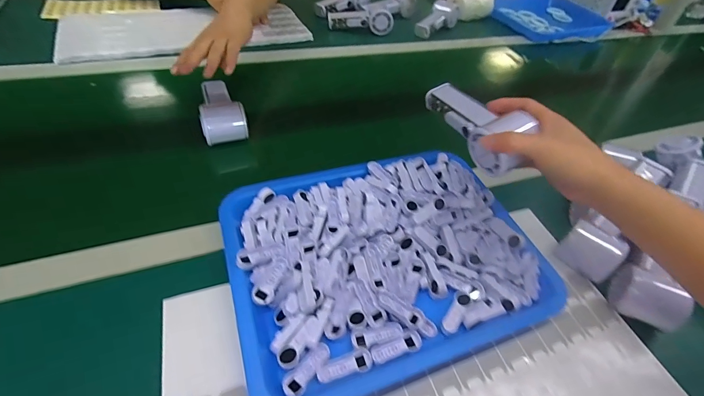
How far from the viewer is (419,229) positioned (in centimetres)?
40.9

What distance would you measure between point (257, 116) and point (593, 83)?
115.2cm

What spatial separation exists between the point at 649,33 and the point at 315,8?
1.04m

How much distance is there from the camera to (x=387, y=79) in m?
0.77

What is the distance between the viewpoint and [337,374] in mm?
323

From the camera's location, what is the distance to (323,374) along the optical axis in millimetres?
321

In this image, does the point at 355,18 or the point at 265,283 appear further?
the point at 355,18

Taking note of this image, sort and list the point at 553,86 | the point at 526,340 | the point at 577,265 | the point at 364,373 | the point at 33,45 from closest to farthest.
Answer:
the point at 364,373 → the point at 526,340 → the point at 577,265 → the point at 33,45 → the point at 553,86

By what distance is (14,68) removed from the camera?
640 millimetres

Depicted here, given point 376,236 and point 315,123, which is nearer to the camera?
point 376,236

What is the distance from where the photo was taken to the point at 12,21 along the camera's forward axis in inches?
30.17

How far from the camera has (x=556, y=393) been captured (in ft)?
1.08

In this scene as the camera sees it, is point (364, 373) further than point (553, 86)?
No

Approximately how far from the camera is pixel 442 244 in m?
0.41

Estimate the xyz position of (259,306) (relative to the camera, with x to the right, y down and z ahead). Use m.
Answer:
(-0.089, 0.106, 0.356)

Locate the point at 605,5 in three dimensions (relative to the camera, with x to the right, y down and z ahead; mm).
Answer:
(756, -573, 1008)

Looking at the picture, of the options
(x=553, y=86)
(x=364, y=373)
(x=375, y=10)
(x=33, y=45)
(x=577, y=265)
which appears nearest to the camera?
(x=364, y=373)

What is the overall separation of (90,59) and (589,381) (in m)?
0.89

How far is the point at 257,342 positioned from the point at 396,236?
0.595 ft

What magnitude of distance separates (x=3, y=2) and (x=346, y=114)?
0.79 metres

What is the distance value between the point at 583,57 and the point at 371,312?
1.20m

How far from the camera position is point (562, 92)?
3.916 ft

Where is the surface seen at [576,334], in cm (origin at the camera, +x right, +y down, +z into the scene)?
(24.2, 14.7, 37.0)
